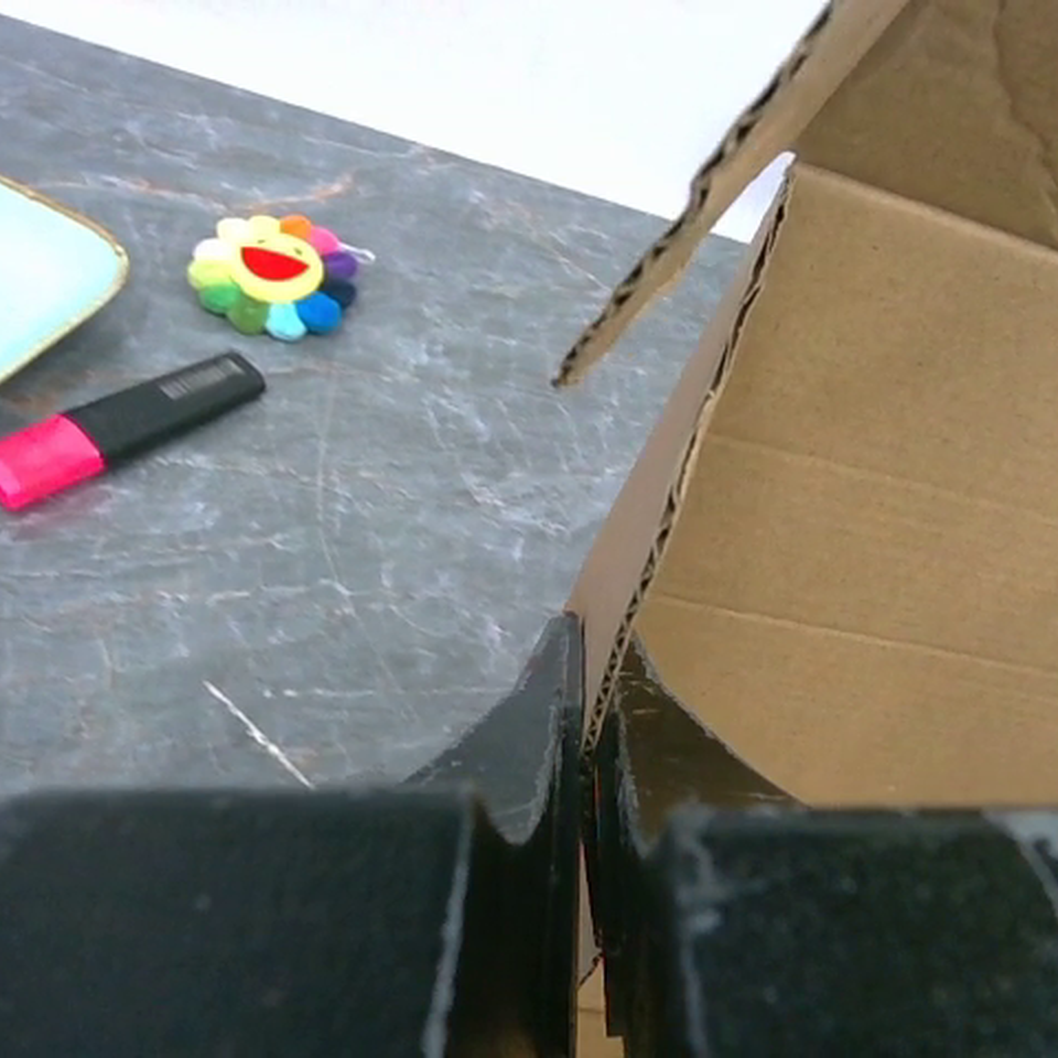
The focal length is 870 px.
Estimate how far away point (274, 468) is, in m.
0.339
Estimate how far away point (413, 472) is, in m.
0.361
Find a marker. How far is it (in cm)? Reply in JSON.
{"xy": [67, 450], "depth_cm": 29.6}
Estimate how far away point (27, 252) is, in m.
0.339
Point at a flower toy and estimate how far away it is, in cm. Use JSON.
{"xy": [281, 276], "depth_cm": 38.2}
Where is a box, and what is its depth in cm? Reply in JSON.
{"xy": [948, 538], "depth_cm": 16.2}
